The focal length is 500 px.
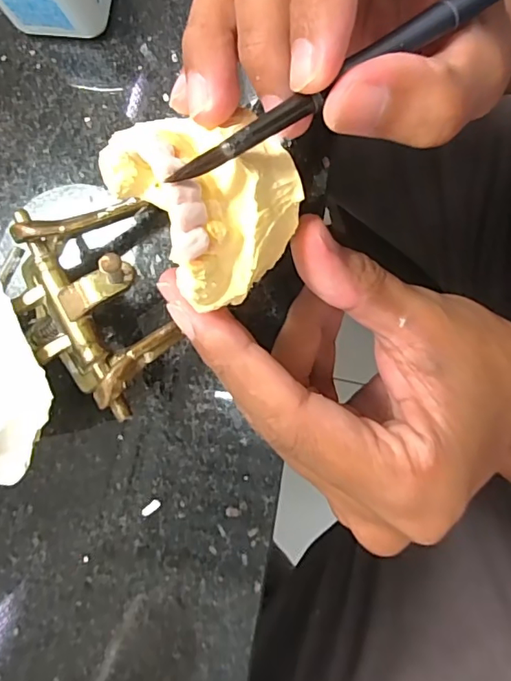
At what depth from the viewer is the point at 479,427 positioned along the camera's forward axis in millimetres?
161

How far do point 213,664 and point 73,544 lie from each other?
0.061m

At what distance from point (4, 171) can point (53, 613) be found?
6.35 inches

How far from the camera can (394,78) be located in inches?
4.03

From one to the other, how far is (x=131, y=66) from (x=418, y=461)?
0.181m

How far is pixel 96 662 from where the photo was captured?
0.202 meters

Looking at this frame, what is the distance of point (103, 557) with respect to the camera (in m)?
0.202

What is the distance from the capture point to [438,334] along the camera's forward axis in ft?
0.534

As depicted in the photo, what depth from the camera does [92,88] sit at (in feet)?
0.630

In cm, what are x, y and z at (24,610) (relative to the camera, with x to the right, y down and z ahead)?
(-7.8, 8.4, 20.3)

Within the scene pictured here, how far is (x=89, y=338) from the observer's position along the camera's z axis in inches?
6.62

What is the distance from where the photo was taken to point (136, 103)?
191 mm

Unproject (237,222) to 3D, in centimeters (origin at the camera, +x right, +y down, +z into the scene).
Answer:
(-0.5, -3.2, 12.3)

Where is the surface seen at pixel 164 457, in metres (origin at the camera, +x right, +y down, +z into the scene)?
(-0.032, 0.036, 0.199)

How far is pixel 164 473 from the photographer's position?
0.199 m

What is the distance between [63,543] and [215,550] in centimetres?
5.4
